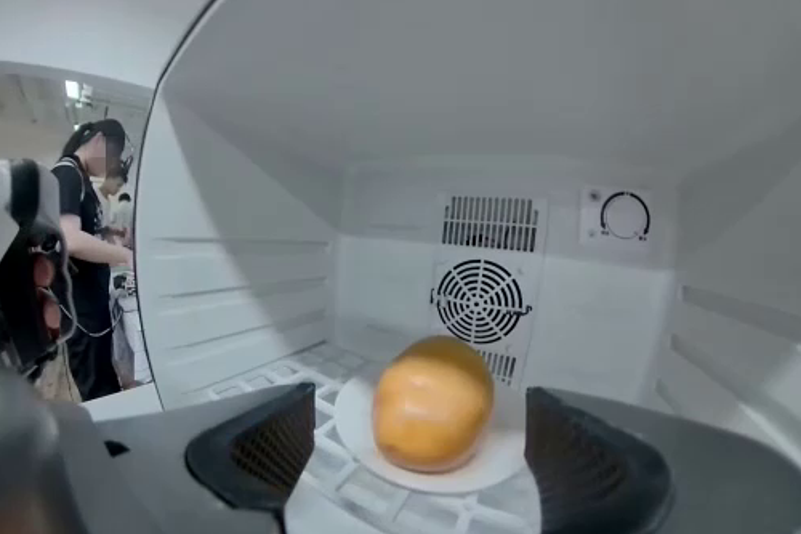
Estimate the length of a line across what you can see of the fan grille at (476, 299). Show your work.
Physical span ≈ 8.8 cm
Edge pixels: (448, 271), (510, 333)
Span in pixels = √((510 - 448)² + (333 - 271)²) = 88 px
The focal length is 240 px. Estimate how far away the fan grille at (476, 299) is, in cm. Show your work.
Depth = focal length · physical span / span in pixels = 240 · 8.8 / 88 = 24.0 cm
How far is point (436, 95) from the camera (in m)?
0.148
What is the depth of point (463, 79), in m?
0.128
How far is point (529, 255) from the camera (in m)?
0.215
